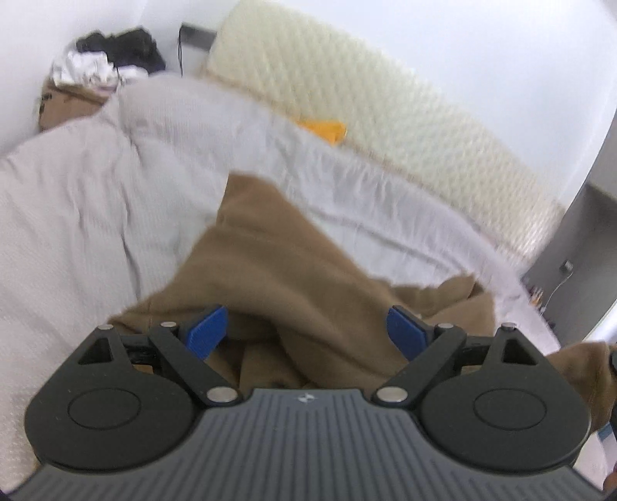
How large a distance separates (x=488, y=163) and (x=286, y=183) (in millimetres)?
912

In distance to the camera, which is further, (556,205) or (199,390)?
(556,205)

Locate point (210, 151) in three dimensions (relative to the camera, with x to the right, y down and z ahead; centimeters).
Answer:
(-22.6, -21.1, 60.7)

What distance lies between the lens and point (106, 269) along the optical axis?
0.274 metres

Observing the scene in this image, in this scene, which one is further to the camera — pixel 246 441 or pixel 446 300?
pixel 446 300

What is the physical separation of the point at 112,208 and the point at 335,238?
450 mm

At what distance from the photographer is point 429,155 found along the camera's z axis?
102.4 cm

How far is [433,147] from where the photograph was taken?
1.010 metres

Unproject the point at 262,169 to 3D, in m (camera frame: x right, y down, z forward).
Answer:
(-0.111, -0.176, 0.660)

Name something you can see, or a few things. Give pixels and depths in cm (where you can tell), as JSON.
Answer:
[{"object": "sweatshirt", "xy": [277, 270]}, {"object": "headboard", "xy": [371, 115], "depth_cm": 96.1}, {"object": "bed", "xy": [77, 216], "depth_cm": 30.1}]

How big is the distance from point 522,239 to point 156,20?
1.994m

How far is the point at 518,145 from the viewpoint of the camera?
3.440 ft

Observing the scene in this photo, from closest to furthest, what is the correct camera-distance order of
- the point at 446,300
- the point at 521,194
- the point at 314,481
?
the point at 314,481 < the point at 446,300 < the point at 521,194

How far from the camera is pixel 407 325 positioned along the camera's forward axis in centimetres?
11.5

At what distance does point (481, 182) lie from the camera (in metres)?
1.060

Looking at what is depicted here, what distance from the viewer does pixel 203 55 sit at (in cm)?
91.2

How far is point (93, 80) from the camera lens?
600 millimetres

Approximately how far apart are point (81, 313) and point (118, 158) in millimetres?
375
